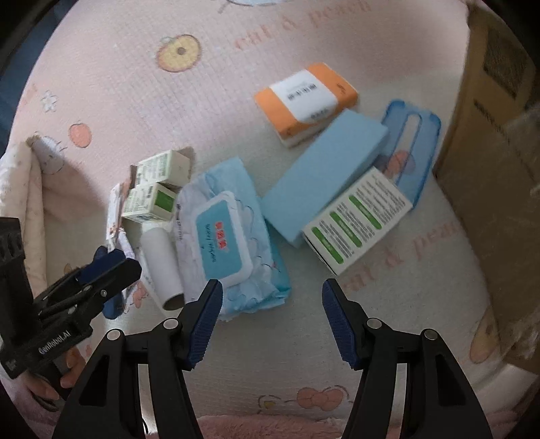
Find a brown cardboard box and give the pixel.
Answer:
(496,188)

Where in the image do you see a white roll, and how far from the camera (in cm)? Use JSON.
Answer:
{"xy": [160, 267], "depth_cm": 22.4}

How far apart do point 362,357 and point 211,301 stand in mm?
74

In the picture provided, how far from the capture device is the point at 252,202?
7.84 inches

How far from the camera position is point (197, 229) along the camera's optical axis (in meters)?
0.21

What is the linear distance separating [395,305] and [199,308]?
0.590 ft

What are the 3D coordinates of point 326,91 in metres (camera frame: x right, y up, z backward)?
(0.066, 0.163, -0.203)

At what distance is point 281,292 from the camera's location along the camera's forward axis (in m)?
0.18

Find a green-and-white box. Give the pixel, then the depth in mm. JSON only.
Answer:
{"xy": [357, 219], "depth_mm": 153}

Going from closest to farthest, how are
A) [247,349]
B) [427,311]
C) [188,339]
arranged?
1. [188,339]
2. [427,311]
3. [247,349]

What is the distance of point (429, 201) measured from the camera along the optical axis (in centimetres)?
18.2

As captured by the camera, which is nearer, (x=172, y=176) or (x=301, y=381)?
(x=301, y=381)

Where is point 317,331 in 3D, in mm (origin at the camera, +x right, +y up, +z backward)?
(47, -106, -192)

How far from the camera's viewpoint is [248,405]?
0.18m

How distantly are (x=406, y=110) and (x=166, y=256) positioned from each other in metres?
0.38

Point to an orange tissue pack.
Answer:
(306, 101)

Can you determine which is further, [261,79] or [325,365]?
[261,79]

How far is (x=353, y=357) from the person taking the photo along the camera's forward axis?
0.207 feet

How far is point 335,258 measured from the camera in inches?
5.97

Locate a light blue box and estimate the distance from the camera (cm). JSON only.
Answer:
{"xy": [324, 182], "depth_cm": 18.3}

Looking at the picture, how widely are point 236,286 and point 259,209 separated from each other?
0.245 ft

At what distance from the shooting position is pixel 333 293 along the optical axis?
9.8cm
